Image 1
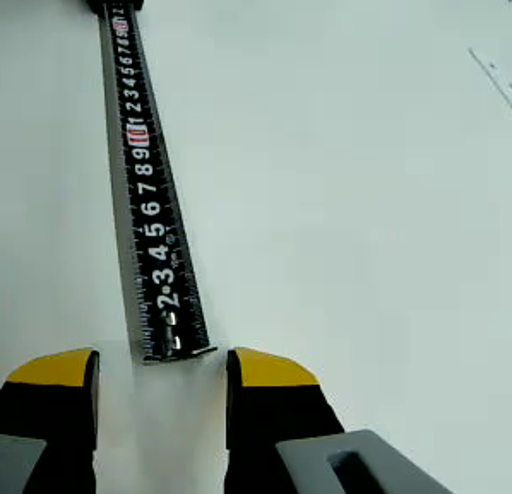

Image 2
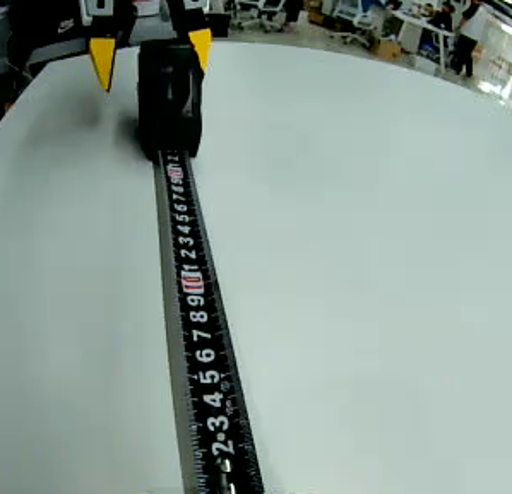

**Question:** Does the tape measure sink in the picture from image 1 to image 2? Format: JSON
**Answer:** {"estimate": "yes"}

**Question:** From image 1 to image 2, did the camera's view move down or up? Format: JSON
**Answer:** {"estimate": "up"}

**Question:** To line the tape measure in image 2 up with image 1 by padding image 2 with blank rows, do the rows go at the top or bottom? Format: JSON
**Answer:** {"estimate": "bottom"}

